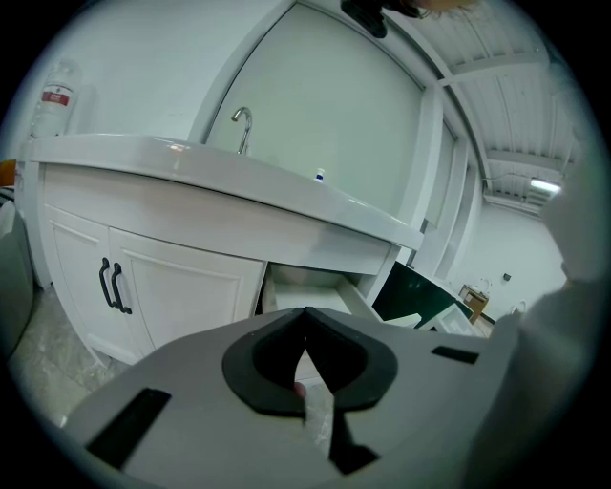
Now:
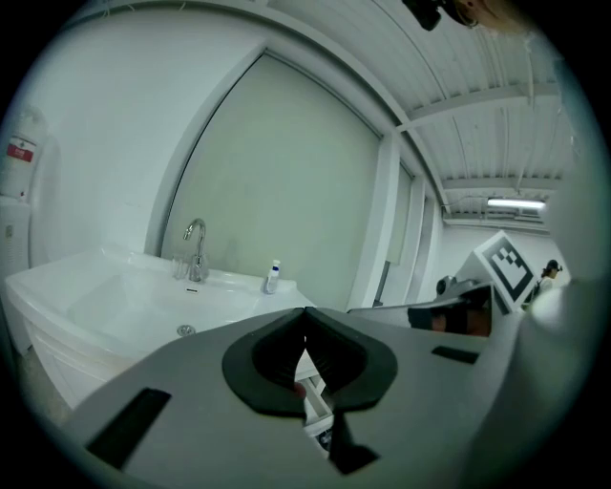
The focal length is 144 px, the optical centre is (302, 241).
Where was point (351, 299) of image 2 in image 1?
hidden
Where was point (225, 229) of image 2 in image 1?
[266, 147]
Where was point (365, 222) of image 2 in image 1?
[406, 168]
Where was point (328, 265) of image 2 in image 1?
[367, 204]
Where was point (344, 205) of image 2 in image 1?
[386, 145]
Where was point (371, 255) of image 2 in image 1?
[412, 203]
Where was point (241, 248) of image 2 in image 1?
[280, 168]
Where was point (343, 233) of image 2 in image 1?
[384, 173]
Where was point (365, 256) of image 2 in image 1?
[404, 204]
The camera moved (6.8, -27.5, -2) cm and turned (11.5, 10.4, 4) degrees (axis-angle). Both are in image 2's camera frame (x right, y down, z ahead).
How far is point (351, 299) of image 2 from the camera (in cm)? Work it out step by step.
Match in image 1: hidden, so can't triangulate
Depth by eye ≈ 127.2 cm
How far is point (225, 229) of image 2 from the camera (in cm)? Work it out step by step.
Match in image 1: (266, 147)
Lens distortion: too large to triangulate
Depth by eye ≈ 72.9 cm
